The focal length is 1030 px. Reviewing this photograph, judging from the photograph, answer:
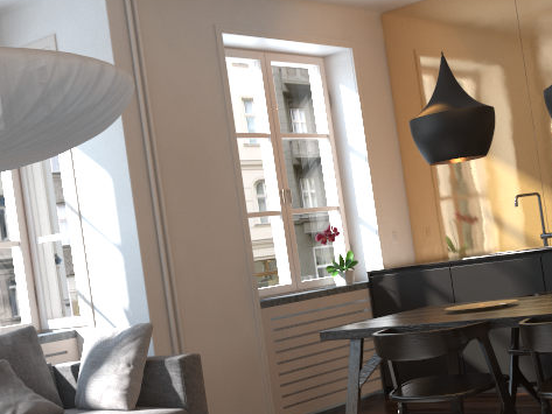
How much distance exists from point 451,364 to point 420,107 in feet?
8.51

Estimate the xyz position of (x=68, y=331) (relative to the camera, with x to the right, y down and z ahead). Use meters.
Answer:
(-1.21, 0.73, 5.94)

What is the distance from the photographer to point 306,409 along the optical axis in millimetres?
6547

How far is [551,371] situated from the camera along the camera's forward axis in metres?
6.48

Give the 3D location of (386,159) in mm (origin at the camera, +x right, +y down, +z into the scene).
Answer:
(814, -350, 7730)

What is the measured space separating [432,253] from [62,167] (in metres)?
3.04

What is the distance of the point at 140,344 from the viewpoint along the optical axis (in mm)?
5013

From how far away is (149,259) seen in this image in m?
5.67

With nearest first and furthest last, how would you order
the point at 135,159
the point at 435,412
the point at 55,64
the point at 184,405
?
the point at 55,64, the point at 184,405, the point at 135,159, the point at 435,412

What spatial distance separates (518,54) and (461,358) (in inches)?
84.1

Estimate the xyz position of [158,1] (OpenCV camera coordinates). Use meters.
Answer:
(-0.69, -1.19, 6.03)

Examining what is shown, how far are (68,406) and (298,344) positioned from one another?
5.55ft

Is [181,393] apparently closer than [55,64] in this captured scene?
No

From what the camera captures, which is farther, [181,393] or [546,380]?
[181,393]

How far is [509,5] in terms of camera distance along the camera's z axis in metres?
7.31

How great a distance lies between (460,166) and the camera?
7587 millimetres

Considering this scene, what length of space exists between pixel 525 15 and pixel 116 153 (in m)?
3.17

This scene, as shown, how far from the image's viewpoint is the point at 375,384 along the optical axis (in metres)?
7.18

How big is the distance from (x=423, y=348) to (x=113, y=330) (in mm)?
1669

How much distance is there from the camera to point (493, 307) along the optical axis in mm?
4989

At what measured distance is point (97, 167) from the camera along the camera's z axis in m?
5.80

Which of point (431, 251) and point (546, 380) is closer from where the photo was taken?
point (546, 380)

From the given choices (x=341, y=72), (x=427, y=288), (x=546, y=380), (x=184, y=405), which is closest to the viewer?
(x=546, y=380)
